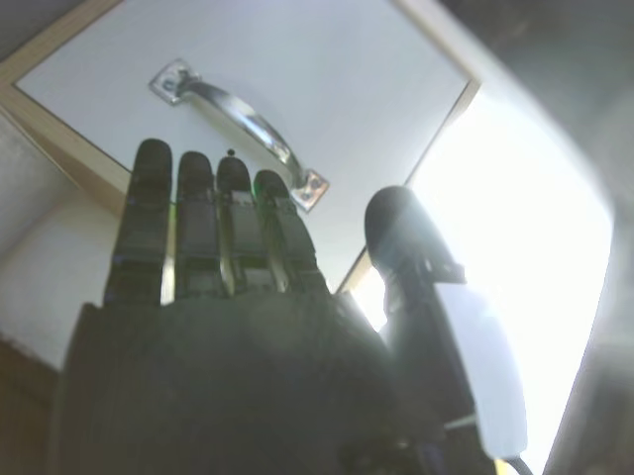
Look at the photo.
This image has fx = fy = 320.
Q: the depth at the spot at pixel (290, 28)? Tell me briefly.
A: The z-distance from the camera to the spot at pixel (290, 28) is 0.24 m.
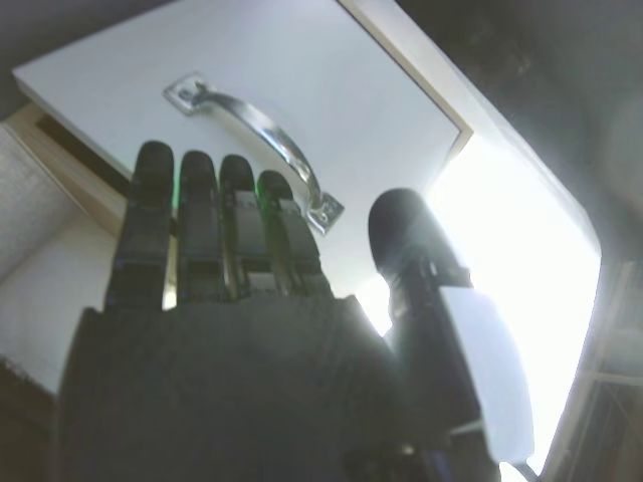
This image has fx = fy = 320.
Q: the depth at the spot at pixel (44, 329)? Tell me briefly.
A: The z-distance from the camera to the spot at pixel (44, 329) is 0.34 m.
